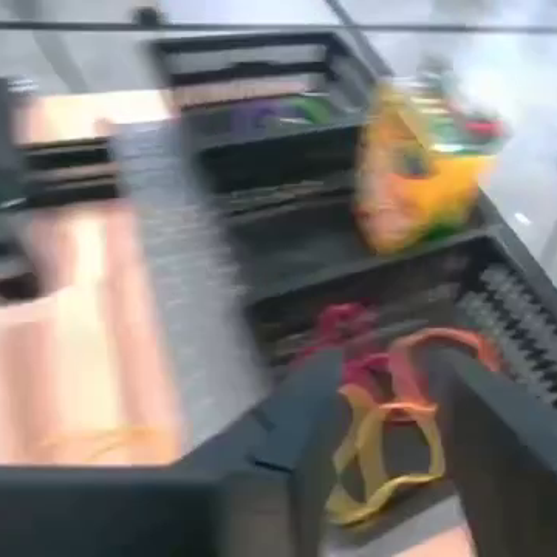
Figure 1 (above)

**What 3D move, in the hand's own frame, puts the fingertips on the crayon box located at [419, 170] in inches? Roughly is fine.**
1 inch to the right, 1 inch up and 7 inches forward.

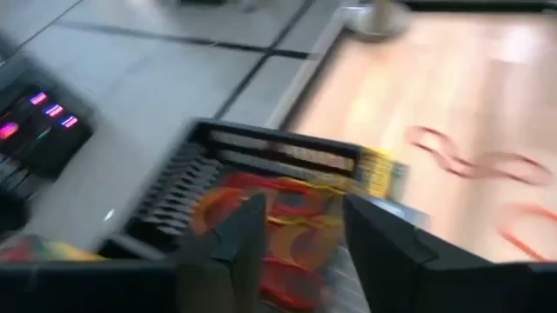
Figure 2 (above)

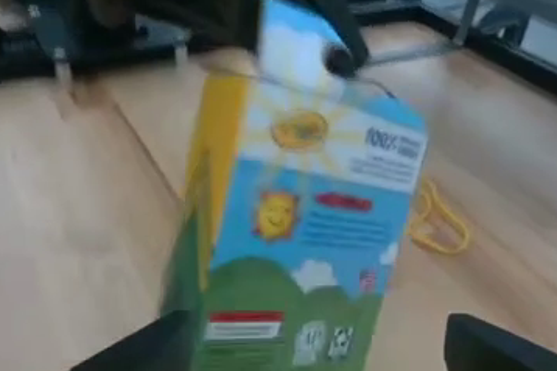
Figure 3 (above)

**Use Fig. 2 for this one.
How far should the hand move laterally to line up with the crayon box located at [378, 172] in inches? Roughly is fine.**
4 inches to the right.

